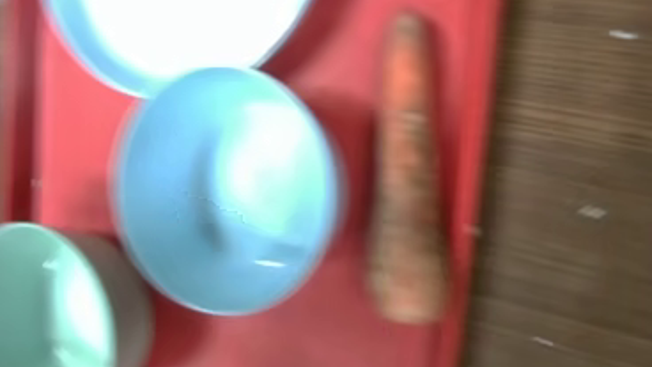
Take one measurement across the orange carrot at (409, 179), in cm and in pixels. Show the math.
Real span: about 14.1 cm
Edges: (409, 15), (409, 321)
Apparent span = 321 - 15 = 306 px
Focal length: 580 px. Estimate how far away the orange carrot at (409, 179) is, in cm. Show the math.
Depth = focal length * real span / apparent span = 580 * 14.1 / 306 = 26.7 cm
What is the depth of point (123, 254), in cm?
34.5
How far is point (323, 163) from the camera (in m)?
0.275
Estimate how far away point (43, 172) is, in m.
0.371
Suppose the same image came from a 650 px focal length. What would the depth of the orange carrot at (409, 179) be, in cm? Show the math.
Depth = focal length * real span / apparent span = 650 * 14.1 / 306 = 30.0 cm
